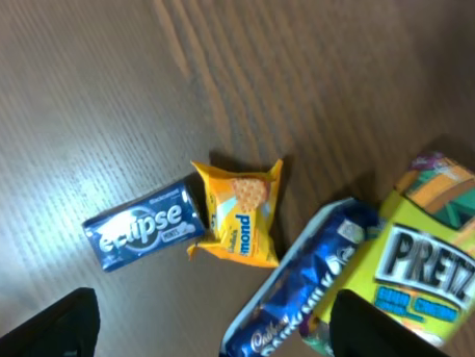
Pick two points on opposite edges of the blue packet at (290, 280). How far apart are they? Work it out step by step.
Physical size ≈ 3.4 cm
Endpoints: (276, 269), (317, 301)
Size in pixels = sqrt((317 - 276)^2 + (301 - 269)^2) = 52 px
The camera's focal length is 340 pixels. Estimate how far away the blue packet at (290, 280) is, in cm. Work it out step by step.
Distance from the camera = focal length * physical size / size in pixels = 340 * 3.4 / 52 = 22.2 cm
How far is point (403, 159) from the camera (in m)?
0.23
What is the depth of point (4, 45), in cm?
23.7
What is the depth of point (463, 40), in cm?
22.0
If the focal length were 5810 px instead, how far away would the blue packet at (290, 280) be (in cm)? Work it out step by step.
Distance from the camera = focal length * physical size / size in pixels = 5810 * 3.4 / 52 = 379.9 cm
